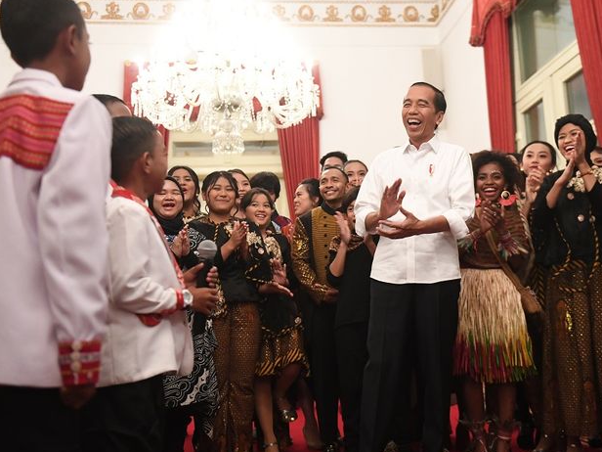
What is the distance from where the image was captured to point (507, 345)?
2510 mm

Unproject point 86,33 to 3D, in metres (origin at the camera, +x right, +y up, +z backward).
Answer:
(-0.44, 0.39, -1.29)

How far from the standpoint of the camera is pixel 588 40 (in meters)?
4.23

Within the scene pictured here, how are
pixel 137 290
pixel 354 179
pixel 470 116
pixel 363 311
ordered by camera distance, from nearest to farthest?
pixel 137 290 < pixel 363 311 < pixel 354 179 < pixel 470 116

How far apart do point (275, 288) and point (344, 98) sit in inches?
184

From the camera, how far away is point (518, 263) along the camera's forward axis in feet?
8.81

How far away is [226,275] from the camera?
109 inches

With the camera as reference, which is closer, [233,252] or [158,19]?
[233,252]

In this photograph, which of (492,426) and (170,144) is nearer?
(492,426)

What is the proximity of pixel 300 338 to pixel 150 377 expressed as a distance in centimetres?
163

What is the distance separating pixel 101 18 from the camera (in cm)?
699

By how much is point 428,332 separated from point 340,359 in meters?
0.64

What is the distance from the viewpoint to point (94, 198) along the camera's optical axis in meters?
1.13

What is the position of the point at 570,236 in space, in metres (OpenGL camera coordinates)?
(1.10, -0.04, -2.58)

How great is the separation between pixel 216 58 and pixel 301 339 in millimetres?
2597

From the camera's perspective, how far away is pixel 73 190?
1.11m

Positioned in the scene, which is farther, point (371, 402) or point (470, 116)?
point (470, 116)

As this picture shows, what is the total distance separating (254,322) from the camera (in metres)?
2.78

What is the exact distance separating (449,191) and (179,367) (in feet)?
4.05

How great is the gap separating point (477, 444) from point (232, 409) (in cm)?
102

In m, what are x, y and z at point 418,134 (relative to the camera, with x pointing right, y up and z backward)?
(0.45, 0.35, -2.42)

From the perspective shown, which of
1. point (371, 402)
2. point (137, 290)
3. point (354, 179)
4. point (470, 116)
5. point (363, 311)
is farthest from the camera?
point (470, 116)

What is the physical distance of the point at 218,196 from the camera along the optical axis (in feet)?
9.35
